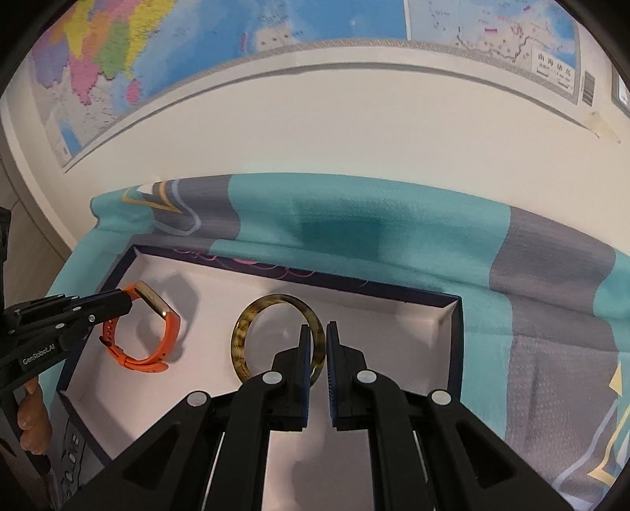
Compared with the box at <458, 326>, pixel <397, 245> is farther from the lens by 83 mm.
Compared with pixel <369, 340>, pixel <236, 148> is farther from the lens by 55 mm.
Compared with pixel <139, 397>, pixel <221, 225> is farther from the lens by 124 mm.
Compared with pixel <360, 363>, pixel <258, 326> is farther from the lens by 73 mm.
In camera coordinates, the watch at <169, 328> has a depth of 138 mm.
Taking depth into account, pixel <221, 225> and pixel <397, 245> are 190 mm apart.
